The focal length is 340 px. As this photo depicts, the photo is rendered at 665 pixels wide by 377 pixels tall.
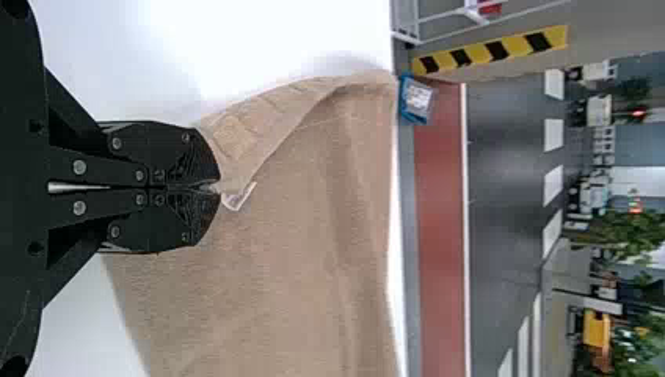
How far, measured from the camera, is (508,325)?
4.17m

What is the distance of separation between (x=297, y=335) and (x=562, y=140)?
8.32 metres

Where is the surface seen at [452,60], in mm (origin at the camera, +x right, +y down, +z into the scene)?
(680, -718, 1919)

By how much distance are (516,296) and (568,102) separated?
215.44 inches

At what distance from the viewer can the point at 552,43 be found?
1.60 meters

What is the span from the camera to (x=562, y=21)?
1547mm

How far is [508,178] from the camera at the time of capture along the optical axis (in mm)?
4032

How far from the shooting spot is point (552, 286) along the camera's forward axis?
586.9 centimetres

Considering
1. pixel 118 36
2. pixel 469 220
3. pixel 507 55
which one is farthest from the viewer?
pixel 469 220

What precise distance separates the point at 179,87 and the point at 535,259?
613.9 cm

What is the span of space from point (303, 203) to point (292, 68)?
12.5 cm

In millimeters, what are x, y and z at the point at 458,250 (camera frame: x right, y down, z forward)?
(1061, 534, 2854)

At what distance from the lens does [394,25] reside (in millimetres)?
1778

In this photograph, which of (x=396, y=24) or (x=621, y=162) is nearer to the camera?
(x=396, y=24)

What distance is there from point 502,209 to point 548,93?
3.16 meters

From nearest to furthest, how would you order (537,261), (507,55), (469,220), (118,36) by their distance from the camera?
(118,36) < (507,55) < (469,220) < (537,261)

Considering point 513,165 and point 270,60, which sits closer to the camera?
point 270,60

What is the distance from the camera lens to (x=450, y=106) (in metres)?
2.66

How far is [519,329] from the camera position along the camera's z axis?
4.58 m

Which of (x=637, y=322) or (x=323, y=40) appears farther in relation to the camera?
(x=637, y=322)

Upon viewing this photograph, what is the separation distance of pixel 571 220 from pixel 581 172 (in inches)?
110.74

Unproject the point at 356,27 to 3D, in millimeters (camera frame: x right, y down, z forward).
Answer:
(27, -178, 378)

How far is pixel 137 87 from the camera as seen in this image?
216 mm
